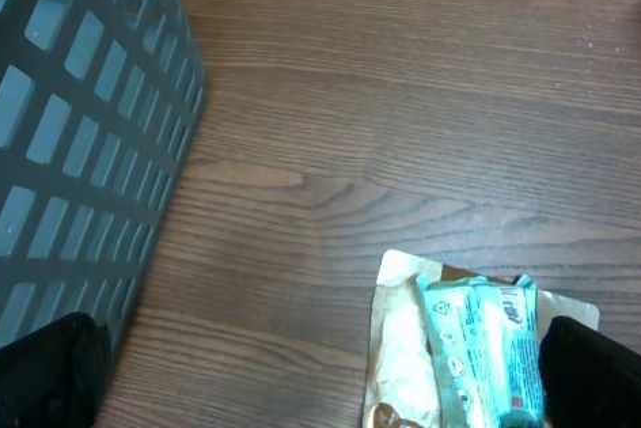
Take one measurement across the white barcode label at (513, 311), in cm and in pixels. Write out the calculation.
Physical span: about 2.4 cm
Opposite edges: (510, 287), (515, 325)
Apparent span = sqrt((515 - 510)^2 + (325 - 287)^2) = 38 px
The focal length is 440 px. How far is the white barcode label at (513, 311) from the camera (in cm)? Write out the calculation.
Depth = focal length * physical span / apparent span = 440 * 2.4 / 38 = 27.8 cm
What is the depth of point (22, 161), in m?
0.172
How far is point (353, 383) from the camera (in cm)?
31.5
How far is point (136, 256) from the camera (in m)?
0.309
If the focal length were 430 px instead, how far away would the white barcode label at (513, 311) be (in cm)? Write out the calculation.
Depth = focal length * physical span / apparent span = 430 * 2.4 / 38 = 27.2 cm
